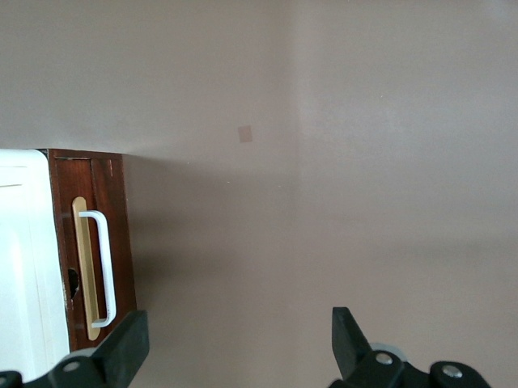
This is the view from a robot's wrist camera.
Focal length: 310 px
To reach the white bar handle at (95,214), the hand has to go left.
In the gripper's forward direction, the gap from the tips to the white bar handle at (95,214) measures 26.9 centimetres.
